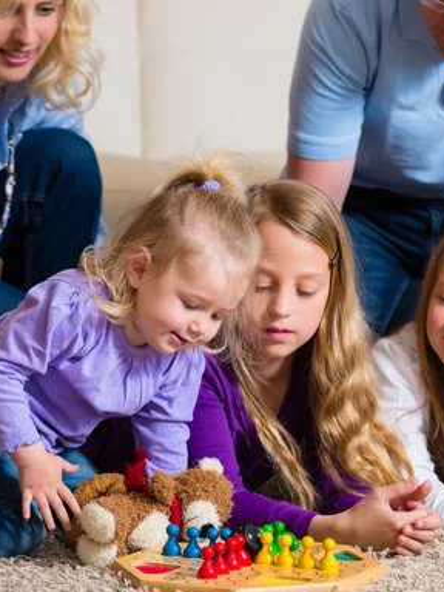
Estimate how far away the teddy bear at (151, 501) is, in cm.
268.7
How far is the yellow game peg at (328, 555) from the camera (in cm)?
260.8
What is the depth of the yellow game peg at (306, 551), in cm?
262.2
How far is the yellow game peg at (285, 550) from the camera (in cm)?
262.5
